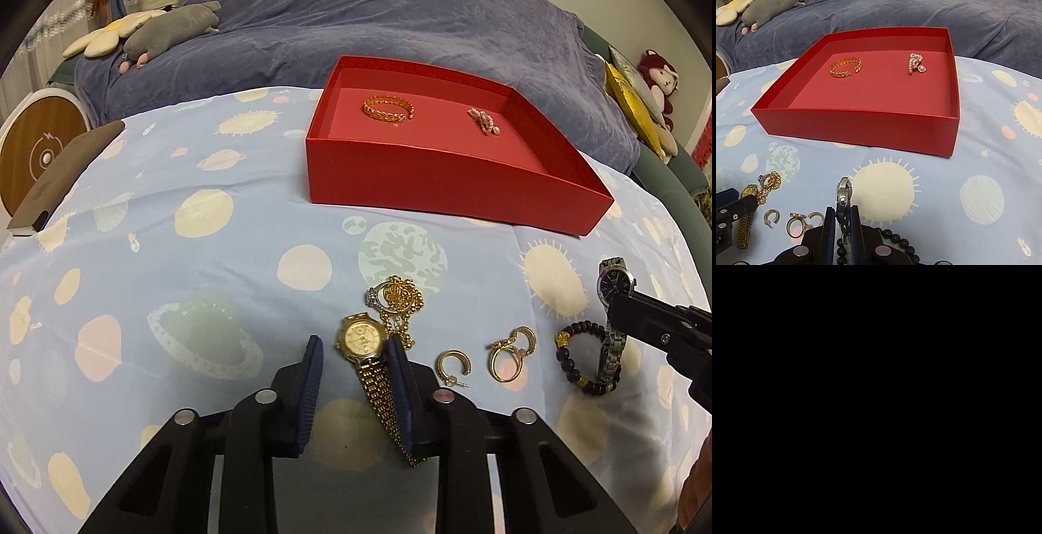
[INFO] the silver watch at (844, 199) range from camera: 0.120 m
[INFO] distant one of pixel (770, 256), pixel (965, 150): Pixel (965, 150)
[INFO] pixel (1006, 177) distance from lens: 0.168 m
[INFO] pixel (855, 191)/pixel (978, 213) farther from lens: Pixel (855, 191)
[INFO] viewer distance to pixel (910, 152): 0.201 m
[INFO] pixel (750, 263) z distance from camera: 0.130 m
